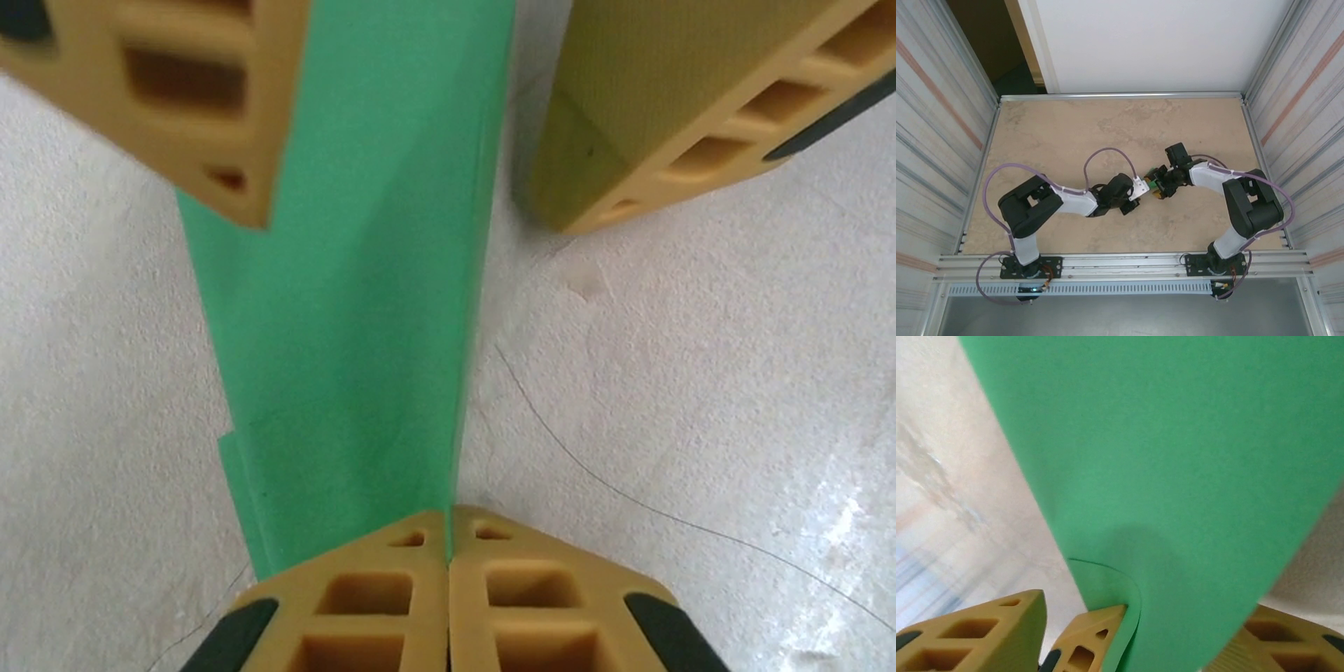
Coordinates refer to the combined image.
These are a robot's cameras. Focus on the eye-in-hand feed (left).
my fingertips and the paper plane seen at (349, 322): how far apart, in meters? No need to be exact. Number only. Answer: 0.04
